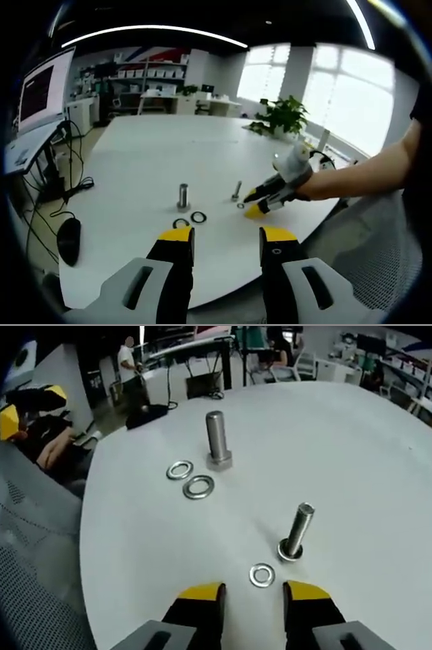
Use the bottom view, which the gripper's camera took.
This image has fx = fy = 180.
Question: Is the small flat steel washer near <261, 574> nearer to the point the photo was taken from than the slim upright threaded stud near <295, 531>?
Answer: No

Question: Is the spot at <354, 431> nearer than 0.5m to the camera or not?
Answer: Yes

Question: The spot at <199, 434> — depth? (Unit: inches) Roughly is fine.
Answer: Around 12in

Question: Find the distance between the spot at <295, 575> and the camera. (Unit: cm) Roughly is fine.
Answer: Around 11cm

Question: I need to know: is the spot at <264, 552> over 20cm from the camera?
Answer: No

